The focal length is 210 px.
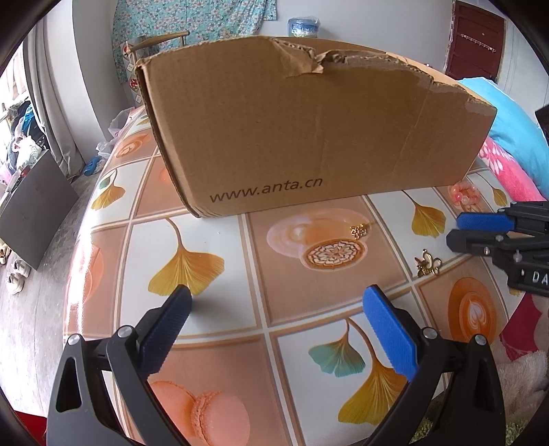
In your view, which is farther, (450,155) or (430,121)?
(450,155)

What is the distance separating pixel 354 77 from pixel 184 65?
0.259 ft

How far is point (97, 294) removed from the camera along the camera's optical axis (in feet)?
0.351

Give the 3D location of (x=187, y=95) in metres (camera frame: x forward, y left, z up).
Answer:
(0.074, 0.039, 0.060)

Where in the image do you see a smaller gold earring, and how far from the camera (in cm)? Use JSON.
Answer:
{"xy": [359, 232], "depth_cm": 14.0}

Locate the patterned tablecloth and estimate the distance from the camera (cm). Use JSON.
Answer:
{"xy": [213, 223], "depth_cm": 14.5}

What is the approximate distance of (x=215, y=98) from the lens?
79 mm

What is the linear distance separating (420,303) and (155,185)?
0.231 metres

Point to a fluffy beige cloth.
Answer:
(525, 374)

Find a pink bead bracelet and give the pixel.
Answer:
(463, 196)

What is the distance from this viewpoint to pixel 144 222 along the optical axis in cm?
14.5

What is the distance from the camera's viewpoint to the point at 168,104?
0.246 feet

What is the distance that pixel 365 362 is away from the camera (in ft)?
0.295

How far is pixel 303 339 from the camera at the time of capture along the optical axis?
100 millimetres

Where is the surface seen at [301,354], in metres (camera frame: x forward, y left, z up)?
(0.095, -0.013, -0.063)

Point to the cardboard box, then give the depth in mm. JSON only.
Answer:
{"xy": [309, 137], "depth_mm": 108}

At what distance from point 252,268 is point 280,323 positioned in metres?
0.037

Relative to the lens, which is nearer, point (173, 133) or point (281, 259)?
point (173, 133)

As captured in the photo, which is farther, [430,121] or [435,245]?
[435,245]

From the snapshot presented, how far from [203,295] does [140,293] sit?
0.147 feet

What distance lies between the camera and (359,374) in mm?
86

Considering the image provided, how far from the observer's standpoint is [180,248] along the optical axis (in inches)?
5.21
